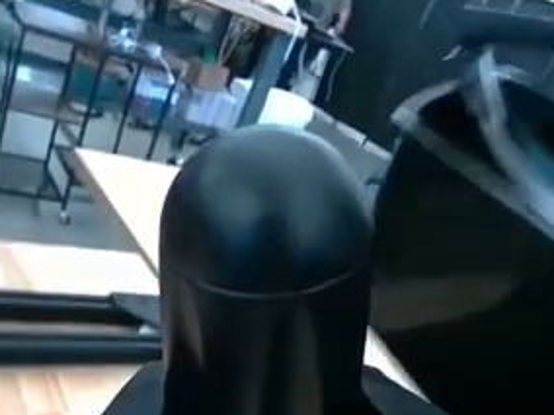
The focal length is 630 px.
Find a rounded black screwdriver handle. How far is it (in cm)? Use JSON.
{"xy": [270, 365], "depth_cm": 7.9}
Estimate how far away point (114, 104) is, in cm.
279.2
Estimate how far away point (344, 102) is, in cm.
446.2
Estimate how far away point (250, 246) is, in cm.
7.4
